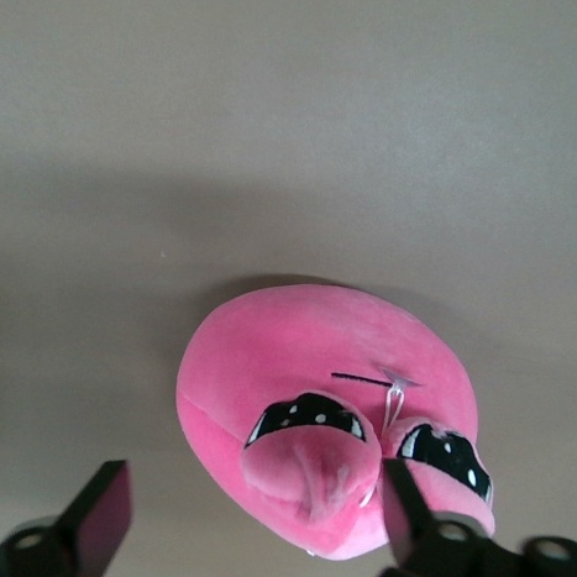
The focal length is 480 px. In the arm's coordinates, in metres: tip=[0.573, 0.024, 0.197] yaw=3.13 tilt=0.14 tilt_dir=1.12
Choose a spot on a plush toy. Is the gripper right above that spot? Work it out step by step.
Plush toy: pixel (310, 383)
Going straight down, the gripper lands at: (266, 412)
Offset right in the image: about 0.019 m
Offset up in the image: about 0.000 m
Image right, in the arm's axes = (cos(yaw), sin(yaw)) = (cos(3.13), sin(3.13)) = (-1.000, 0.012)
Image up, in the arm's axes = (-sin(yaw), cos(yaw)) = (-0.012, -1.000)
Move = offset right * image right + offset up * image up = 0.019 * (-1.000, 0.012) + 0.000 * (-0.012, -1.000) = (-0.019, 0.000) m
New position = tip + move = (0.573, 0.024) + (-0.019, 0.000) = (0.554, 0.024) m
Distance to move = sqrt((-0.019)^2 + 0.000^2) = 0.019 m
Lined up (within 0.02 m)? 0.019 < 0.02, so yes
